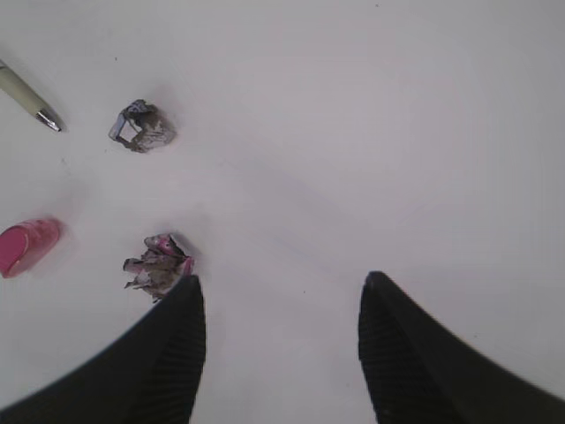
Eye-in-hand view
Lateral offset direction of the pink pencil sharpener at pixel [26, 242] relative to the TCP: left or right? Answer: I'd say left.
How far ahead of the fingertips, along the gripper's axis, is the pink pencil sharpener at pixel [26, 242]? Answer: Around 12.8 cm forward.
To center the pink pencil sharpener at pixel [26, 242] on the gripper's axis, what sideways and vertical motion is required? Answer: Move the gripper 14.7 cm left and 5.9 cm down.
